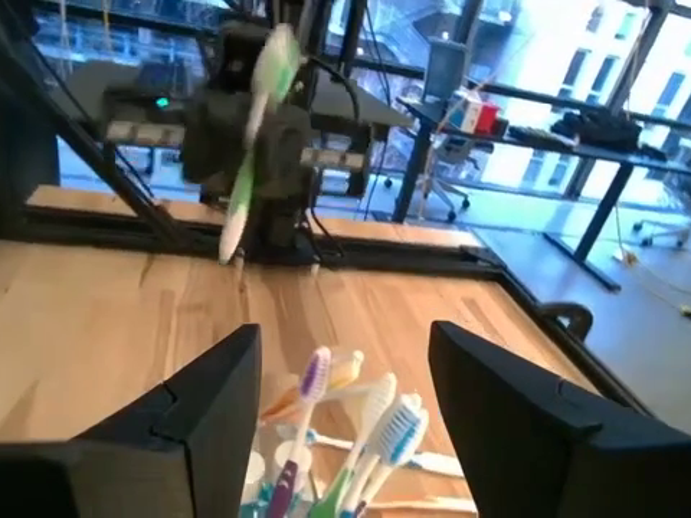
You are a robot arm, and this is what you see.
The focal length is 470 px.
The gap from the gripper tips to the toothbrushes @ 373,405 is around 15.8 centimetres.
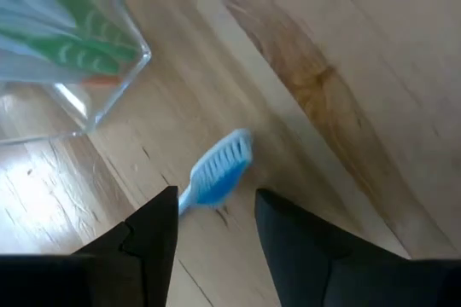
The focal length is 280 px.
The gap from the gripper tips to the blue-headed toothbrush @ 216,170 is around 1.4 centimetres.
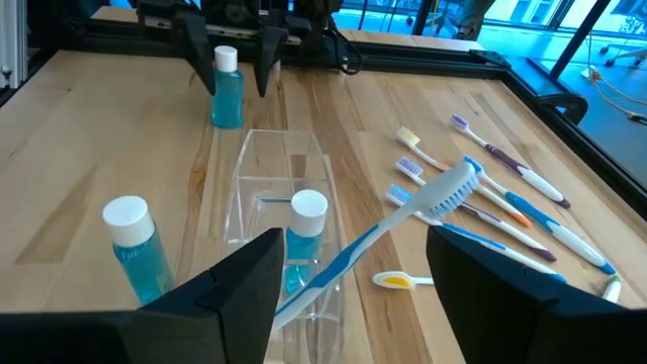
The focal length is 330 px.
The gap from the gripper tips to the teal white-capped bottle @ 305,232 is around 9.6 centimetres.
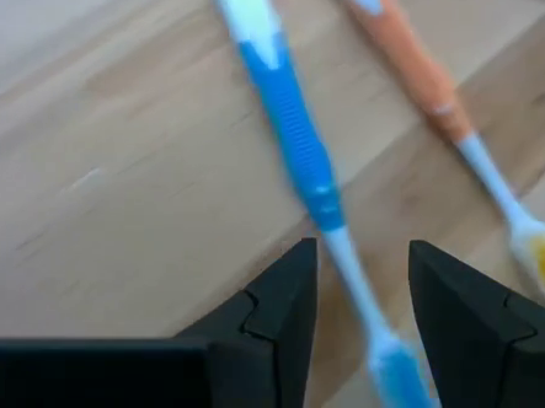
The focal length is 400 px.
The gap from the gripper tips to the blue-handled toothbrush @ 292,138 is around 4.1 centimetres.
